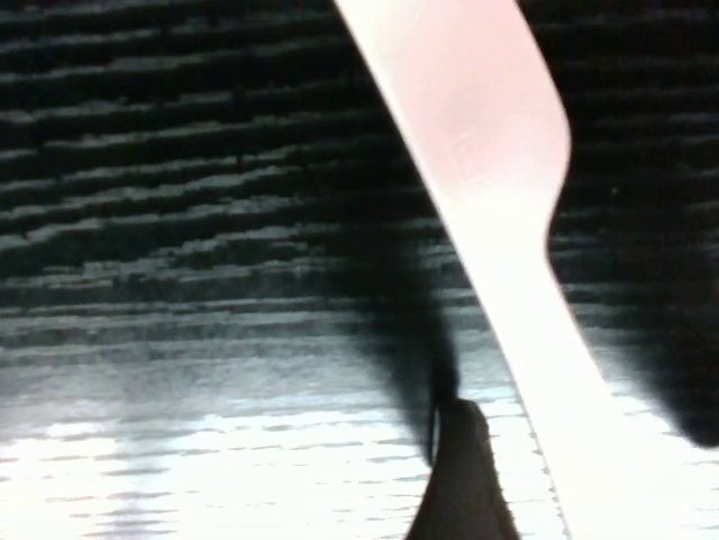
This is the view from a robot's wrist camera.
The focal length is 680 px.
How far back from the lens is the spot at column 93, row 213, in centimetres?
10.4 centimetres
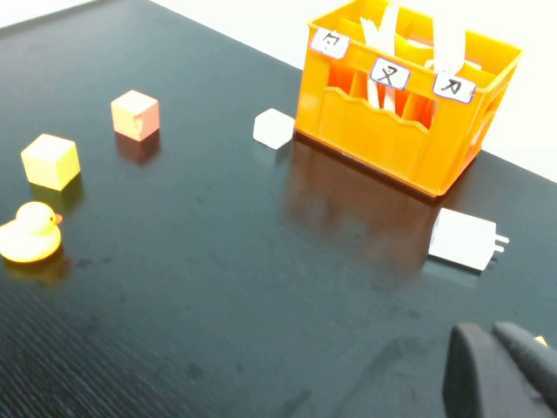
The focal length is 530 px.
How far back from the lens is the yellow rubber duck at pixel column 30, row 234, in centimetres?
43.1 centimetres
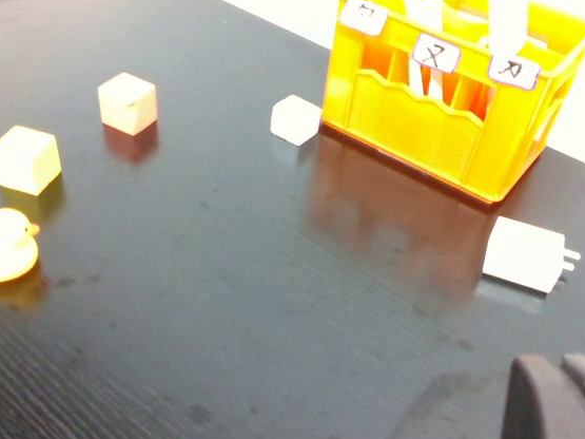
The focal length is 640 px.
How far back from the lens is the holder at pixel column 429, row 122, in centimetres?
56.0 centimetres
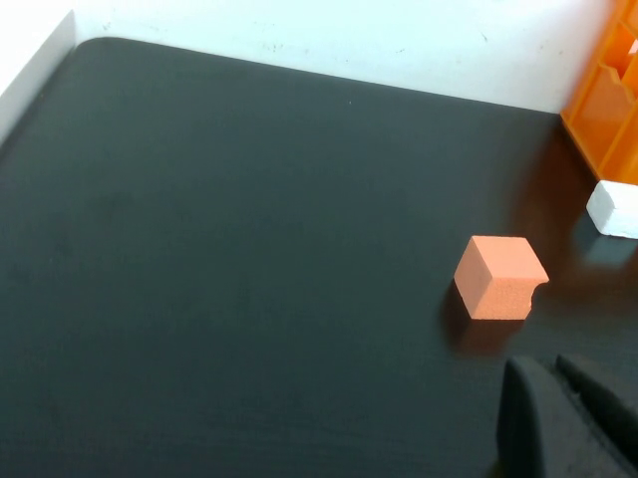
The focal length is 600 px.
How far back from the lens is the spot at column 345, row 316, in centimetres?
36.9 centimetres
